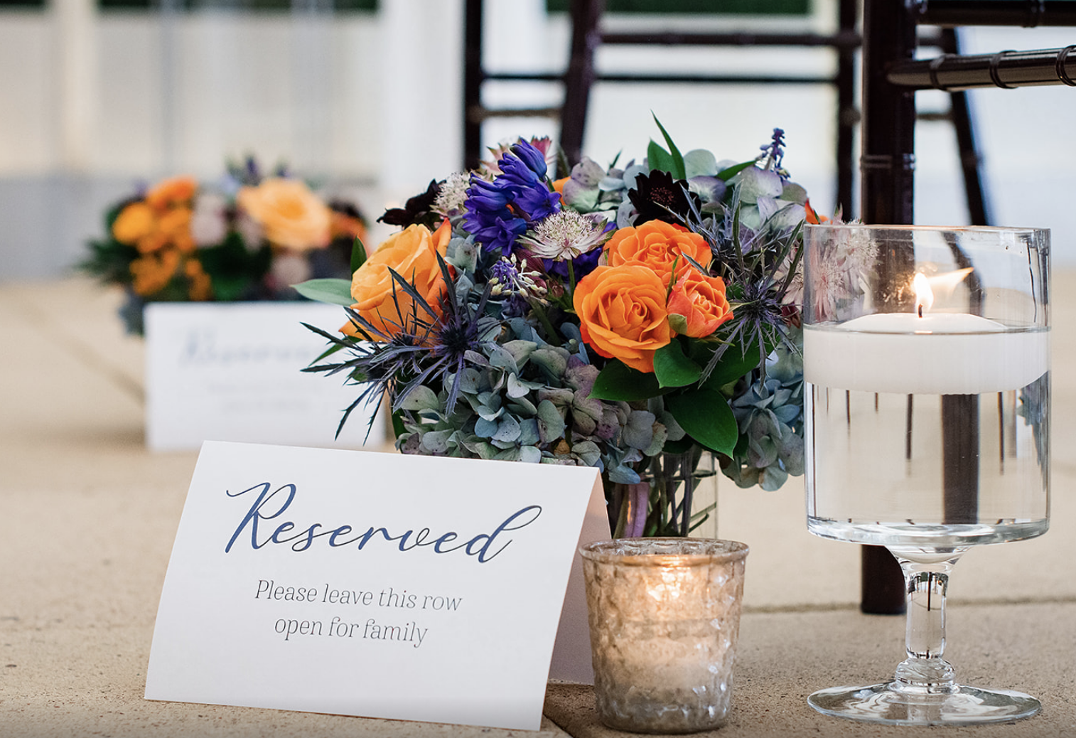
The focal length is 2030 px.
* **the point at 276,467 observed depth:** 945 millimeters
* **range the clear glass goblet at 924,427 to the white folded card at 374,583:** 253 millimeters
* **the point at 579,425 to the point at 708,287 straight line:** 92 millimeters
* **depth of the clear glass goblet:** 864 millimeters
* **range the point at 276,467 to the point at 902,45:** 416 millimeters
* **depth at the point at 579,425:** 924 millimeters
